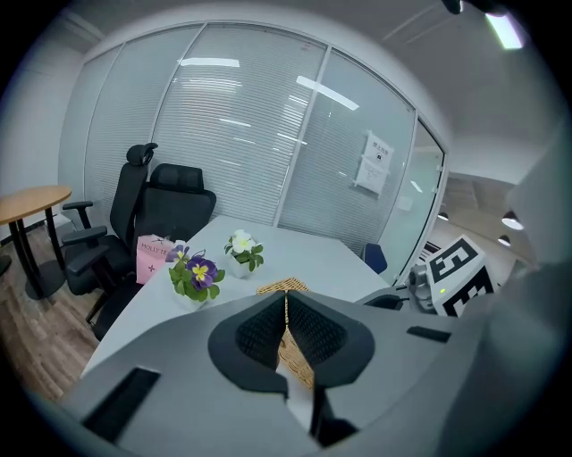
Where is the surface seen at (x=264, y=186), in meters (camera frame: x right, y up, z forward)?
(-0.136, 0.278, 0.911)

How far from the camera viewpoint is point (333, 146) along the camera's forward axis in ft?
2.956

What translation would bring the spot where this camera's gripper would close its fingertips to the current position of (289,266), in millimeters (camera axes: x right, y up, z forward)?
(11, -118, 444)

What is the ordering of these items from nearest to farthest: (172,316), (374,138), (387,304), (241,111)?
(387,304) < (172,316) < (241,111) < (374,138)

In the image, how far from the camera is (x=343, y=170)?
971mm

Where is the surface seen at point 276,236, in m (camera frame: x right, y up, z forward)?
(-0.050, -0.063, 0.838)

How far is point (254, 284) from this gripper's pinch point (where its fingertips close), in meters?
0.336

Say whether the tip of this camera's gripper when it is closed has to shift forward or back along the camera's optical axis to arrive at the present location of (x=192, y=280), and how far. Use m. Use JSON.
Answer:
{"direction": "forward", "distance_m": 0.086}

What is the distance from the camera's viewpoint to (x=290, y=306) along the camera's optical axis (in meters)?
0.097

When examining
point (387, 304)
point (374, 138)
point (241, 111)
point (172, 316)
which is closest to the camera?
point (387, 304)

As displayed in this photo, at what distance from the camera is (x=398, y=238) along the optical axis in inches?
53.67

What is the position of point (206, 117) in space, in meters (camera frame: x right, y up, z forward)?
(-0.528, 0.733, 0.684)

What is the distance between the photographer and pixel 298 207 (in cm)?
100.9

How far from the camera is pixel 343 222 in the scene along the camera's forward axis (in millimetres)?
1114

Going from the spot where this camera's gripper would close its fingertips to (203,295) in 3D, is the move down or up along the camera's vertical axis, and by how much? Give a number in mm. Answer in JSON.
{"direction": "down", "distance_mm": 81}

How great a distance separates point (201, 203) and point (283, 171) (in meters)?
0.584

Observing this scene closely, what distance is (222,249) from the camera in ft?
1.731

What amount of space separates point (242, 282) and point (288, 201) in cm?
70.8

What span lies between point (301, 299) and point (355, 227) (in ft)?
4.066

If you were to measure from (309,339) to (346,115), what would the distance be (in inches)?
51.00

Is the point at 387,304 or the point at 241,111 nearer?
the point at 387,304

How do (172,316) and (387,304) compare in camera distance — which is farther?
(172,316)

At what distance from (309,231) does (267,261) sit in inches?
24.32

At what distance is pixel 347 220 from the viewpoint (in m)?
1.112

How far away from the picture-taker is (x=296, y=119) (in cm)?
79.2

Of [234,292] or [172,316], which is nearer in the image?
[172,316]

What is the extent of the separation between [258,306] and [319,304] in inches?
1.48
